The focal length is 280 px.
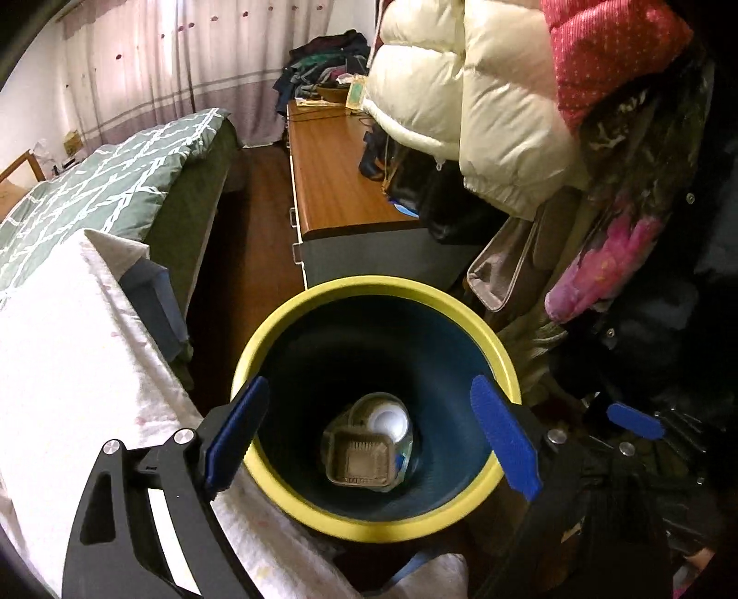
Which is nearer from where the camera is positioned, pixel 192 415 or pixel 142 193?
pixel 192 415

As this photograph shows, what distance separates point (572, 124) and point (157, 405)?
36.3cm

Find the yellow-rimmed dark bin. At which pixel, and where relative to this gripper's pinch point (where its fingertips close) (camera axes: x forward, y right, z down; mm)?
(376, 523), offset (12, 7, 107)

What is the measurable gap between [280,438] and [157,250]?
0.706 metres

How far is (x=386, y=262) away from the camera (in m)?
0.623

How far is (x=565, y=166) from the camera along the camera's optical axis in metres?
0.180

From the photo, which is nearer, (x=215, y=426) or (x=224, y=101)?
(x=215, y=426)

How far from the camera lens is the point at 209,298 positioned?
1.152m

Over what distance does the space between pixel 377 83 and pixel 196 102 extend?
258.5 cm

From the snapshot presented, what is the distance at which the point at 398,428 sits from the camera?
0.363 m

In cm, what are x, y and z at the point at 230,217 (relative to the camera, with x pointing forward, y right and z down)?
(157.4, -84.4, -53.9)

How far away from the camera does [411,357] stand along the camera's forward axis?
324 millimetres

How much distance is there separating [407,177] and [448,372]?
404 mm

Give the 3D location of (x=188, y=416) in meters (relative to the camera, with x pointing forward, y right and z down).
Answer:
(0.191, -0.150, 0.095)

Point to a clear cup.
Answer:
(385, 417)

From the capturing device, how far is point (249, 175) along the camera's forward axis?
194.8cm

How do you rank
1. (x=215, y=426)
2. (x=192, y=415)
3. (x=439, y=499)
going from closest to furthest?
(x=215, y=426), (x=439, y=499), (x=192, y=415)

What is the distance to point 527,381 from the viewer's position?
0.408 meters

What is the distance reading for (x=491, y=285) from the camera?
12.89 inches
